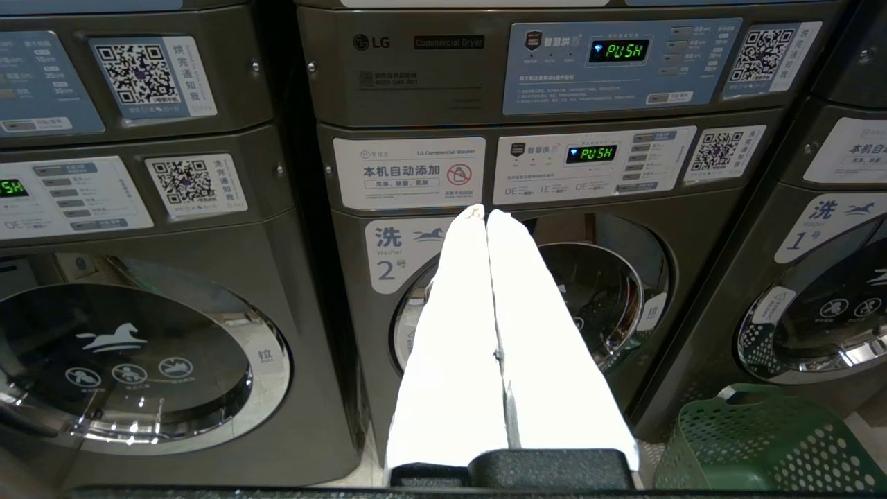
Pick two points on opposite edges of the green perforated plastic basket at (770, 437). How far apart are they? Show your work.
Physical size ≈ 38.3 cm
Edge pixels: (671, 436), (857, 439)
Size in pixels = √((857 - 671)² + (439 - 436)²) = 186 px
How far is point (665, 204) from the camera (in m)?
0.689
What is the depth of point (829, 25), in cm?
54.8
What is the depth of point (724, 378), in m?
1.023
